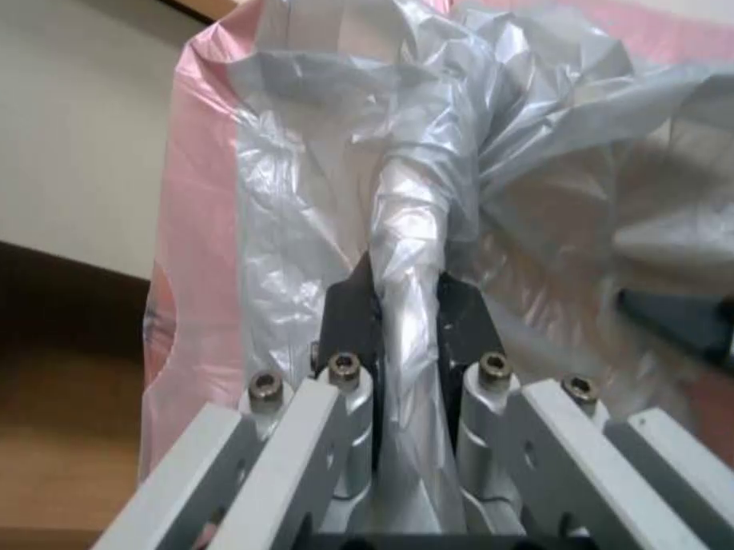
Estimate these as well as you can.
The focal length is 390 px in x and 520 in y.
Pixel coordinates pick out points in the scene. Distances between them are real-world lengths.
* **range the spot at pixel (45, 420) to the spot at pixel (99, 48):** 35 cm.
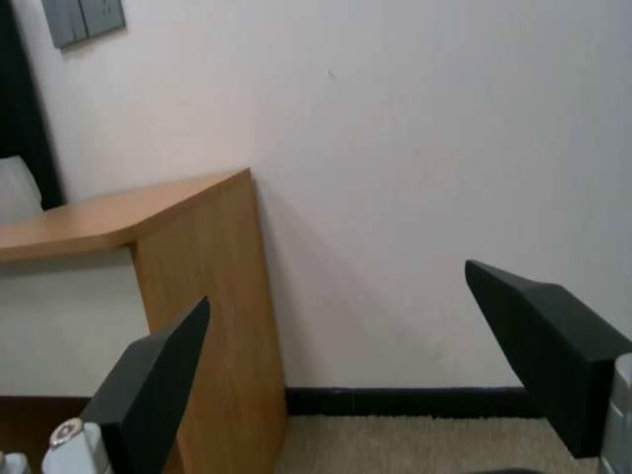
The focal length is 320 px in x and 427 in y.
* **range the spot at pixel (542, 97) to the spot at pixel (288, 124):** 43 cm.
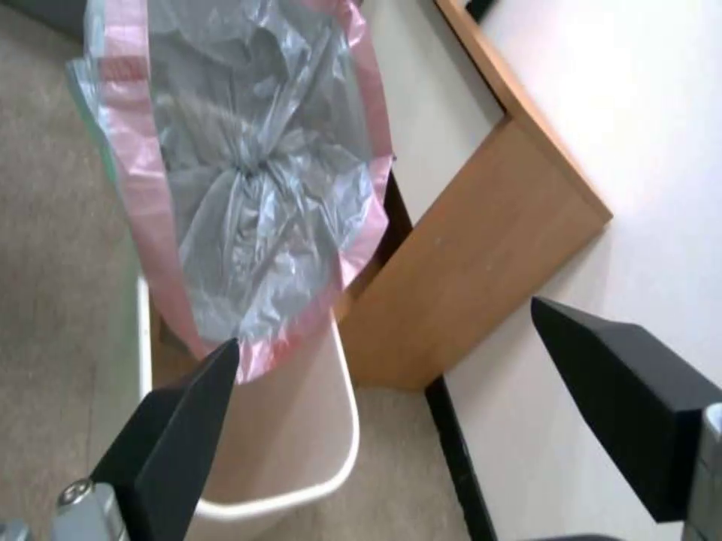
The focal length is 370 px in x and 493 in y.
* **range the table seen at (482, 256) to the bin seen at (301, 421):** 35 cm.
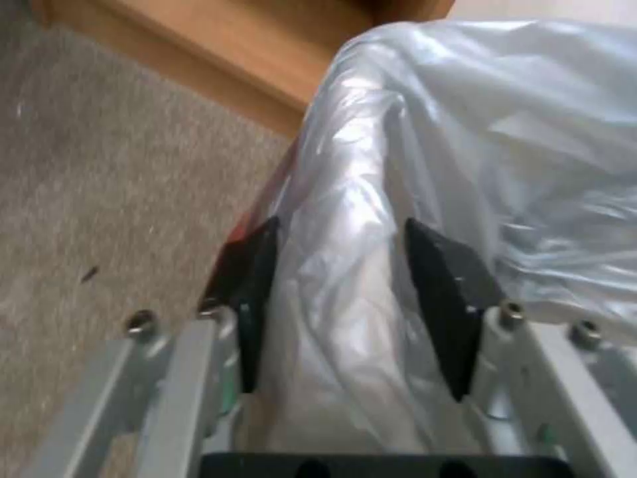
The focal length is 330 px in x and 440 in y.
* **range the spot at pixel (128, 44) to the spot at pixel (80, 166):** 12 cm.
